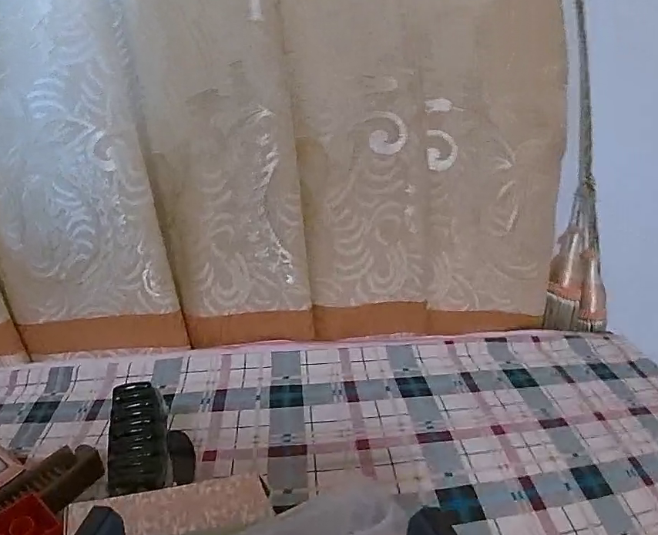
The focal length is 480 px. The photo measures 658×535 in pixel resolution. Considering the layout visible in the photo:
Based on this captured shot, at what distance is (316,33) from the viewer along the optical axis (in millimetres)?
287

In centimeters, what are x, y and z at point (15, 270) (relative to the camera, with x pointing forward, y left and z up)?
(32.0, 24.7, 1.1)

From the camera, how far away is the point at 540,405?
28.5 centimetres

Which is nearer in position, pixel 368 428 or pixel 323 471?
pixel 323 471

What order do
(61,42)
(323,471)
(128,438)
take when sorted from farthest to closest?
(61,42)
(323,471)
(128,438)

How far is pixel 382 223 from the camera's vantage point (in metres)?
0.34

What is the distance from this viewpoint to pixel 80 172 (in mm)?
295

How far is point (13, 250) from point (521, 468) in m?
0.38

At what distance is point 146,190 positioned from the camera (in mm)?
315

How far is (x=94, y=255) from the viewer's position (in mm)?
321

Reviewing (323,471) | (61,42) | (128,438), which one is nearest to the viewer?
(128,438)

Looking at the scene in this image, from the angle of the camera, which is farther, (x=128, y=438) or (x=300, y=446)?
(x=300, y=446)

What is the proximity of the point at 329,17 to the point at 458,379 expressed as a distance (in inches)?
10.19

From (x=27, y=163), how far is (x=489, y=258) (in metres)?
0.35

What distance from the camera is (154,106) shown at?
0.30 meters

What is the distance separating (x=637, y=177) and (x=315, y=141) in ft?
1.15

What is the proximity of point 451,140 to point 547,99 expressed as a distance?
89mm

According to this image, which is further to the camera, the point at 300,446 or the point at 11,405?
the point at 11,405

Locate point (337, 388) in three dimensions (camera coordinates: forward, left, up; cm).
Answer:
(30.3, -0.6, -7.8)

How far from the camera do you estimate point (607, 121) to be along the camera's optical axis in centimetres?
39.7

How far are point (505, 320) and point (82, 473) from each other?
0.34 m

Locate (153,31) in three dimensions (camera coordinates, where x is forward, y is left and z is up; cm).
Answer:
(28.0, 10.9, 16.9)

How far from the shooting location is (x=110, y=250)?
1.056 feet
